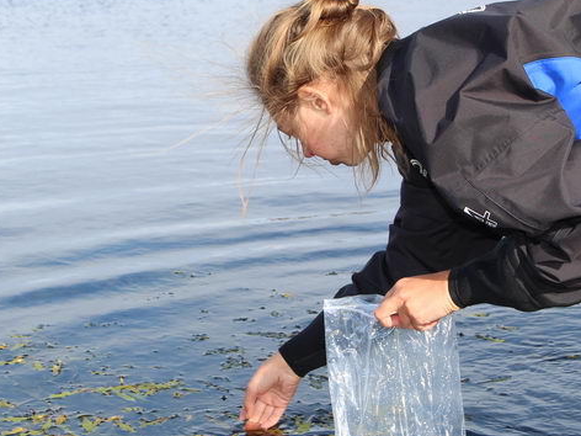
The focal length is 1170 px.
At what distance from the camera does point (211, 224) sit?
7989 millimetres

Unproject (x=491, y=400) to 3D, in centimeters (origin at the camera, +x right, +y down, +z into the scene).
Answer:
(89, 81, 522)

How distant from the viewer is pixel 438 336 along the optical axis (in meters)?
4.20

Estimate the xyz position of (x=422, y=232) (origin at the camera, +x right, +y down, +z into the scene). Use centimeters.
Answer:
(44, 5, 390)

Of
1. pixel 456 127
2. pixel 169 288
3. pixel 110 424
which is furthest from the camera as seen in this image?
pixel 169 288

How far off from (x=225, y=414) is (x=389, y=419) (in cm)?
103

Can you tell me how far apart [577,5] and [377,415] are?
179 cm

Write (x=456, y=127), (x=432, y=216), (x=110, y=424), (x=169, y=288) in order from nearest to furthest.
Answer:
(x=456, y=127)
(x=432, y=216)
(x=110, y=424)
(x=169, y=288)

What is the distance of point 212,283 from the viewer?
270 inches

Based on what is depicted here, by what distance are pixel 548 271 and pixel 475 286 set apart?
0.28m

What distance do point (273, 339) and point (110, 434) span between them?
1.30 meters

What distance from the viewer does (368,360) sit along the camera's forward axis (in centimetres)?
424

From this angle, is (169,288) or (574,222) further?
(169,288)

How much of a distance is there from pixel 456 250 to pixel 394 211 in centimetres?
452

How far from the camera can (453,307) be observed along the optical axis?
11.1 feet

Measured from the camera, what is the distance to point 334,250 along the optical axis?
24.5ft

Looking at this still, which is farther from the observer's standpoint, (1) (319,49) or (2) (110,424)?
(2) (110,424)

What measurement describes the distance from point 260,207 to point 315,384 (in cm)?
311

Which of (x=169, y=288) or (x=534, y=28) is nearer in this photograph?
(x=534, y=28)

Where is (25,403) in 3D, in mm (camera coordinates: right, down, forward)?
(-1161, 810, 5168)

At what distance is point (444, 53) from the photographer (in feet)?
9.94

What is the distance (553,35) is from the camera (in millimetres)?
3052

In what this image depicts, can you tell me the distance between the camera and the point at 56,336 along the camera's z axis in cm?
602
